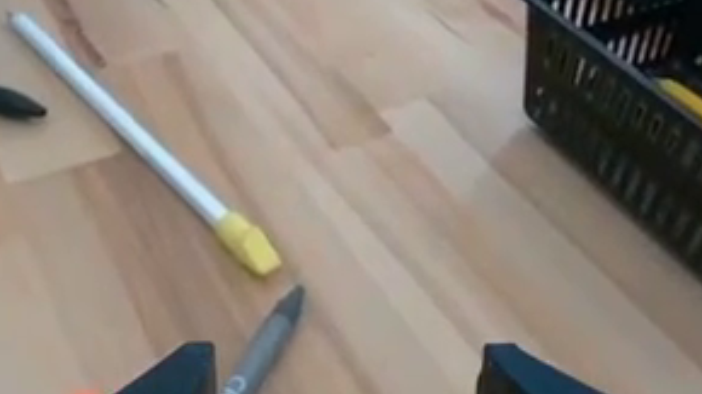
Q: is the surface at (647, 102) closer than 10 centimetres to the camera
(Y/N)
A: N.
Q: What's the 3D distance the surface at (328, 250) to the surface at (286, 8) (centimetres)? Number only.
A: 14.5
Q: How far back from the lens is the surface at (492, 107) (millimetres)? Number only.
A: 321
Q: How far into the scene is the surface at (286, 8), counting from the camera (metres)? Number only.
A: 0.357
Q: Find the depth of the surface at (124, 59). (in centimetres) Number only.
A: 31.8
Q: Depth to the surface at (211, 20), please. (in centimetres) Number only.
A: 34.5
